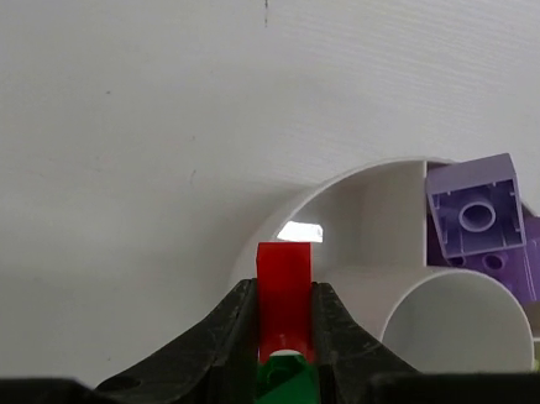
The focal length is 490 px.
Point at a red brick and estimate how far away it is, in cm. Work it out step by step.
Pixel: (284, 262)
Edge pixels: (283, 241), (286, 350)
Span in the image = sqrt((286 - 283)^2 + (350 - 241)^2) = 109 px
True span: about 3.0 cm
Depth = focal length * true span / span in the image = 490 * 3.0 / 109 = 13.5 cm
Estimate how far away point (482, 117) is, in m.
0.307
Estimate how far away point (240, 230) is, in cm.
26.6
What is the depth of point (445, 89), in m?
0.300
